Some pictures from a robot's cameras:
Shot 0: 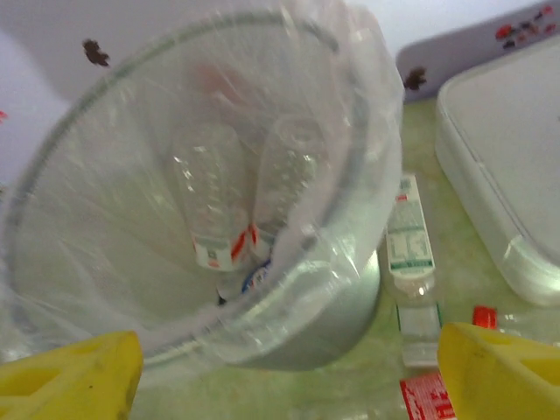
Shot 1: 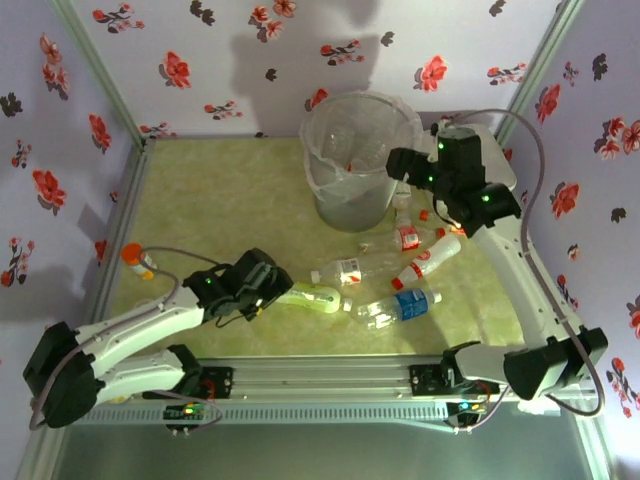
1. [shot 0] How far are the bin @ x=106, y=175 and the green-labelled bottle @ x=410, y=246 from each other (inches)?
My estimate is 11.9 inches.
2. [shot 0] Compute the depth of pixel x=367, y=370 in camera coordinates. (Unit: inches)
I'd estimate 14.3 inches.
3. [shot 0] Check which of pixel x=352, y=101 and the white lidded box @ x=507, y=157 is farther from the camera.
The white lidded box @ x=507, y=157 is the farther one.
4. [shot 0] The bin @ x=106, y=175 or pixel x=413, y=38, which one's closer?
The bin @ x=106, y=175 is closer to the camera.
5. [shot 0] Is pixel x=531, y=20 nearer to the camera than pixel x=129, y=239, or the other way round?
Pixel x=129, y=239, it seems.
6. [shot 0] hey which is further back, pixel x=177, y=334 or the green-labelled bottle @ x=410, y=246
Looks like the green-labelled bottle @ x=410, y=246.
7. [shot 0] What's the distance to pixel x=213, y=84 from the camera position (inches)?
It's 12.2 inches away.
